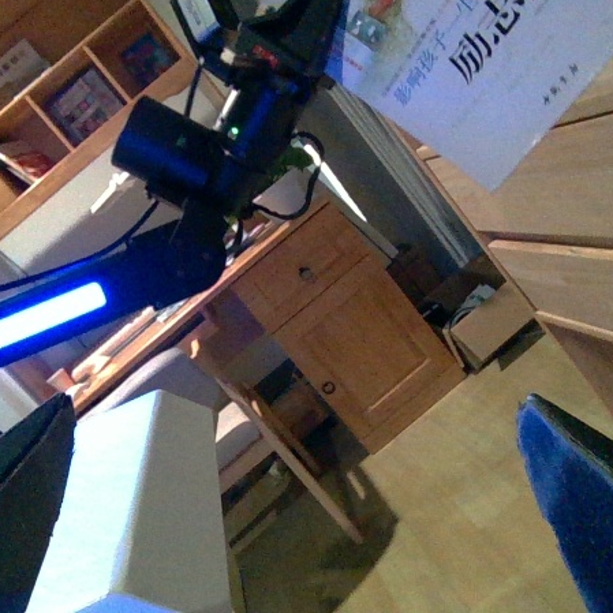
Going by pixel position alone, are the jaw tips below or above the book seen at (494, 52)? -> Below.
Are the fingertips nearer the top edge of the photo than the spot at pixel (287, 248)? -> No.
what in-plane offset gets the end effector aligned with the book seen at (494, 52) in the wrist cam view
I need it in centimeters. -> Right: 13.1 cm, up: 3.4 cm.
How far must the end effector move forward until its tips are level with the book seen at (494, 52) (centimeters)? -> 25.7 cm.
